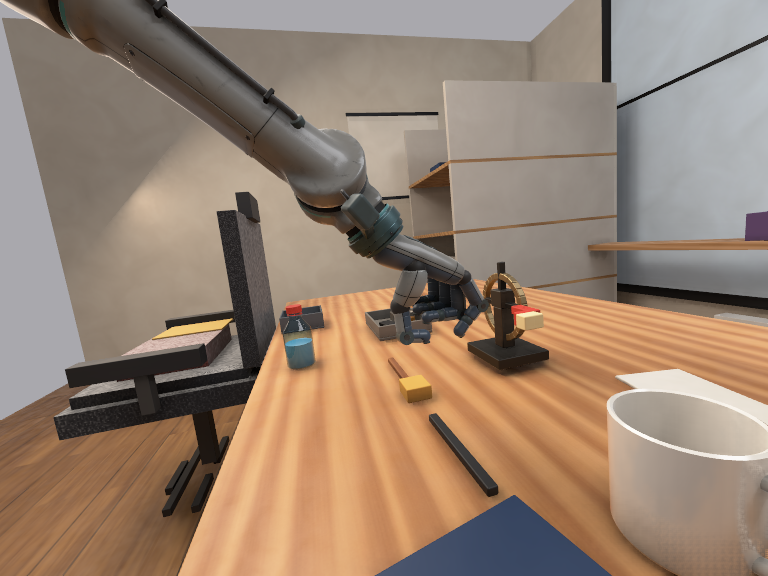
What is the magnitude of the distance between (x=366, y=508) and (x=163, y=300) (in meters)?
3.209

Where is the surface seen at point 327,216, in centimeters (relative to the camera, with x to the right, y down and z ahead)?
(-5.8, -7.3, 32.4)

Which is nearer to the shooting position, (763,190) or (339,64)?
(763,190)

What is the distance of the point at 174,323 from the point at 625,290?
3.255m

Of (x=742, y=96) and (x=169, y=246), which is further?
(x=169, y=246)

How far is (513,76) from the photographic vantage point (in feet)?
11.091

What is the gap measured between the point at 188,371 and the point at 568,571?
127.2 centimetres

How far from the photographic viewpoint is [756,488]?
18.8cm

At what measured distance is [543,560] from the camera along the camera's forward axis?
0.708 ft

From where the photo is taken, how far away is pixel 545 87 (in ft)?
7.020

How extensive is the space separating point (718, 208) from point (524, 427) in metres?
2.597

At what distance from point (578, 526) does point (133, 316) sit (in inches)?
136.68

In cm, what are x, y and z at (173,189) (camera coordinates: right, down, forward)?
(-183.2, -85.7, 276.1)

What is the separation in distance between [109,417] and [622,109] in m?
3.611

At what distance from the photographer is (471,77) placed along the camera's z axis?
327.4cm

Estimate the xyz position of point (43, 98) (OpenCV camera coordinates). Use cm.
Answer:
(-266.9, -148.5, 248.7)

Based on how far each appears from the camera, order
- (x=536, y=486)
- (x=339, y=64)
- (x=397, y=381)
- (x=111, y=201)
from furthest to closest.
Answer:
(x=339, y=64) → (x=111, y=201) → (x=397, y=381) → (x=536, y=486)

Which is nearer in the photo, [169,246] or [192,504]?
[192,504]

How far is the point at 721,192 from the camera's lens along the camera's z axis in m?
1.970

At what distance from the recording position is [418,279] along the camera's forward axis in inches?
13.00

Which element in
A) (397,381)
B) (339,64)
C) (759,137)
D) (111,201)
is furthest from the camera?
(339,64)

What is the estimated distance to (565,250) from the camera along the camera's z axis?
7.614 ft

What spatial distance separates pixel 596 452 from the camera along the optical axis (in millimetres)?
337
